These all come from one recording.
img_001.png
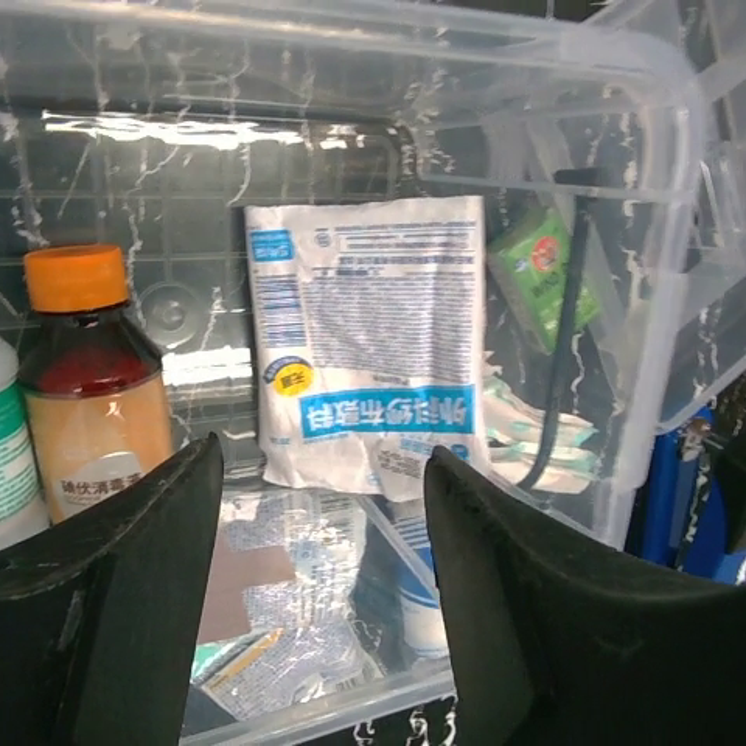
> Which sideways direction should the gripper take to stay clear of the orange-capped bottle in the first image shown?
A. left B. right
B.
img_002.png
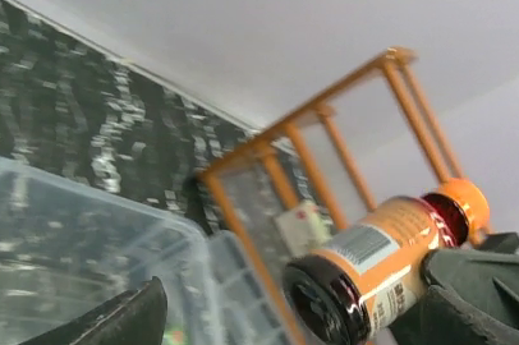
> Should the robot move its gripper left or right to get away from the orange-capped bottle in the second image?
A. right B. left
B.
